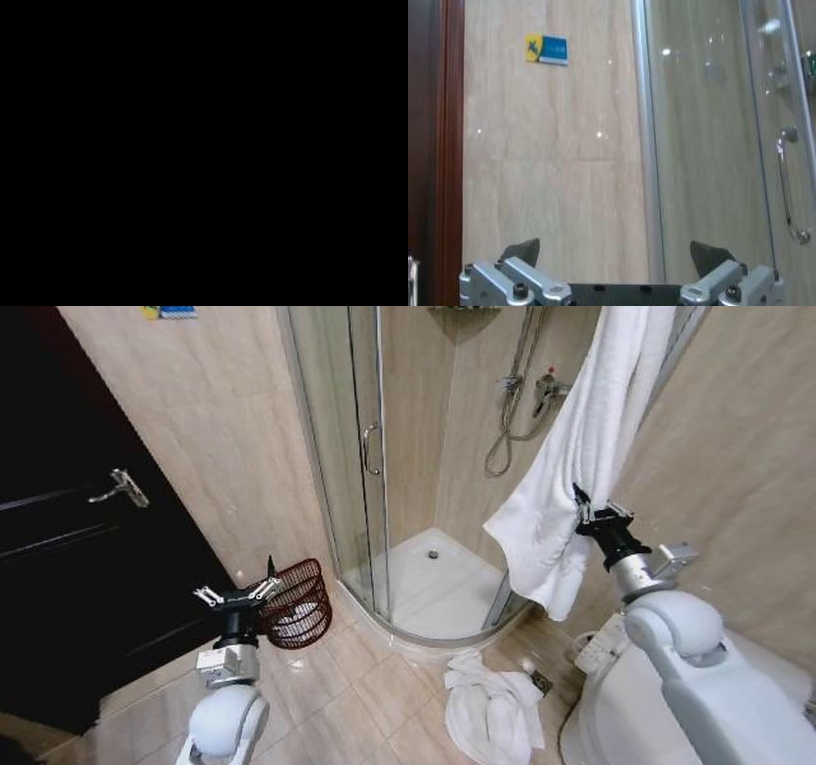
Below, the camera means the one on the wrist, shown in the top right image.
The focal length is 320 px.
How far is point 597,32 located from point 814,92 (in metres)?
0.909

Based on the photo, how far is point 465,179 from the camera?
0.790 meters

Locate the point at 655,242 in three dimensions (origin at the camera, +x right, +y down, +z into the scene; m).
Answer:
(0.132, 0.202, 0.968)

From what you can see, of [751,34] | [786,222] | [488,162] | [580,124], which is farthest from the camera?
[580,124]

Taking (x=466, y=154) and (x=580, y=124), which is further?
(x=580, y=124)

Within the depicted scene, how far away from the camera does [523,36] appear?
889mm

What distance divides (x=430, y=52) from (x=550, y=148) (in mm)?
389

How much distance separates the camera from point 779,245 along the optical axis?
0.668m

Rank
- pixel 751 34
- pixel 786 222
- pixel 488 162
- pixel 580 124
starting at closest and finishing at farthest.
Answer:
pixel 786 222 < pixel 751 34 < pixel 488 162 < pixel 580 124

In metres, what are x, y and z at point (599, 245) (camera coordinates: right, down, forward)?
(-0.037, 0.198, 0.902)

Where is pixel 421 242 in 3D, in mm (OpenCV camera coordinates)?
(-496, 174, 806)

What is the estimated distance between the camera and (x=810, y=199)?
61.4 centimetres

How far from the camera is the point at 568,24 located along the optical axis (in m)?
0.947

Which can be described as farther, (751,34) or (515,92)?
(515,92)

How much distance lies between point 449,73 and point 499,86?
12.5cm

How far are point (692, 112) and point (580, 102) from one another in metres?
0.329

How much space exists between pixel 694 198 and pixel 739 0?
0.408m

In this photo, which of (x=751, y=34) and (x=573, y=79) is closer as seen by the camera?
(x=751, y=34)

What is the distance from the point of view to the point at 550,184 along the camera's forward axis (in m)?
0.874

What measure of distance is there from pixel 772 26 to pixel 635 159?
0.459 m

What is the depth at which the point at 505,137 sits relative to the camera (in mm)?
843

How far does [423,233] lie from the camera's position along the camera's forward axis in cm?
80.9

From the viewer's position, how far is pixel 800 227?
2.048 feet
